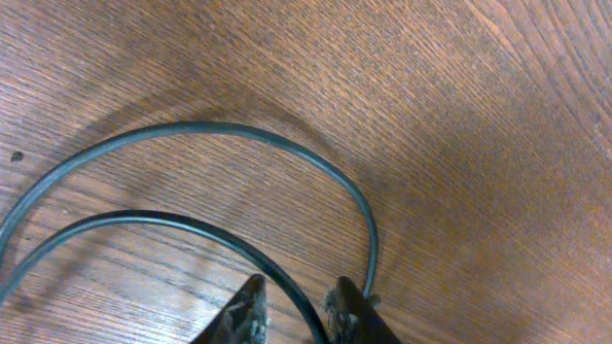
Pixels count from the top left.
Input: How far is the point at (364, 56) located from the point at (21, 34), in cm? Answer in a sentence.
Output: The straight-line distance between the point at (364, 56) and the point at (21, 34) is 10.8 centimetres.
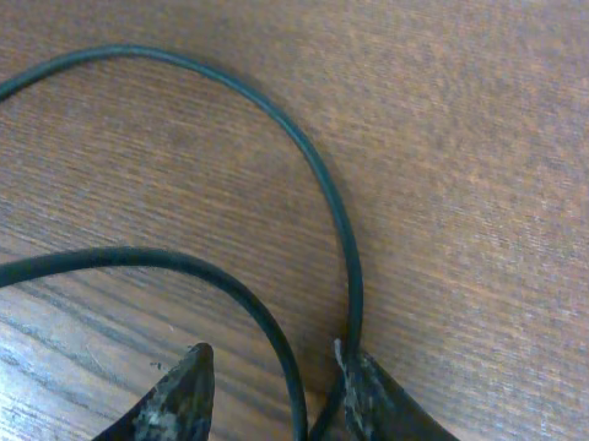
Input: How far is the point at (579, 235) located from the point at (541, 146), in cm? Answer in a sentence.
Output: The straight-line distance between the point at (579, 235) and the point at (541, 146) is 2.9 centimetres.
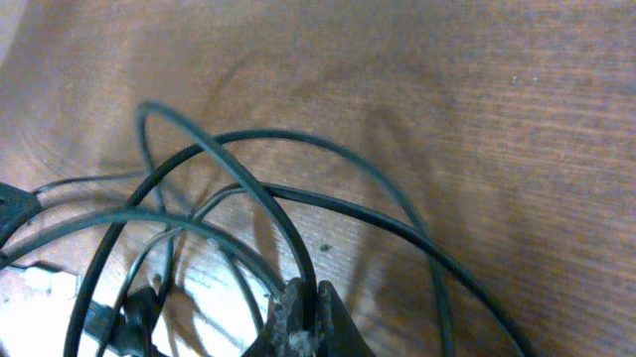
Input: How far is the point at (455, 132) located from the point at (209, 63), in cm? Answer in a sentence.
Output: The straight-line distance between the point at (455, 132) and the point at (209, 63) is 15.1 centimetres.
